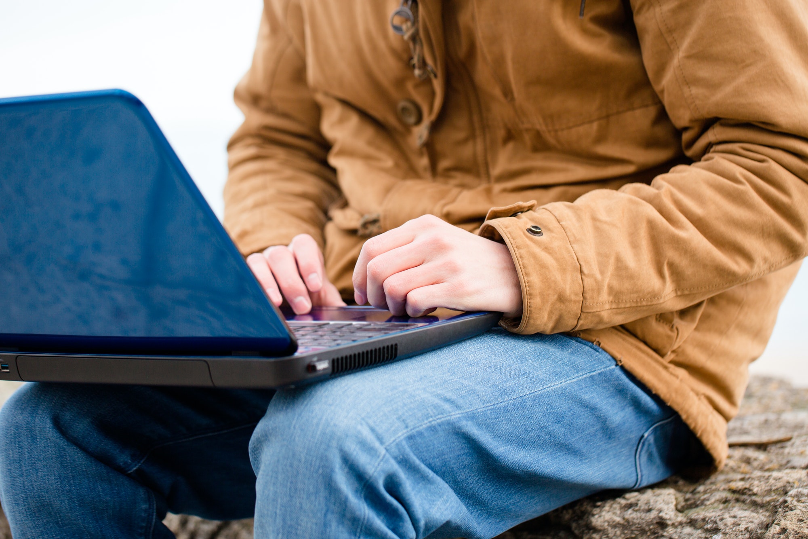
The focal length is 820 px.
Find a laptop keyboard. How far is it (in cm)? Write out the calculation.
Position in the image: (341, 332)
Opposite edges: (295, 335), (422, 324)
Size in pixels = sqrt((422 - 295)^2 + (335 - 324)^2) = 127 px
Real size: about 11.8 cm
Distance from the camera = focal length * real size / size in pixels = 820 * 11.8 / 127 = 76.2 cm
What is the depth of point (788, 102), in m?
0.788
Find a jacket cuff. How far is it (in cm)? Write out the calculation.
Position in the image: (539, 269)
Opposite edges: (509, 206), (560, 331)
Size in pixels = sqrt((560 - 509)^2 + (331 - 206)^2) = 135 px
Real size: about 12.7 cm
Distance from the camera = focal length * real size / size in pixels = 820 * 12.7 / 135 = 77.1 cm
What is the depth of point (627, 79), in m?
0.917
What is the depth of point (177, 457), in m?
0.945
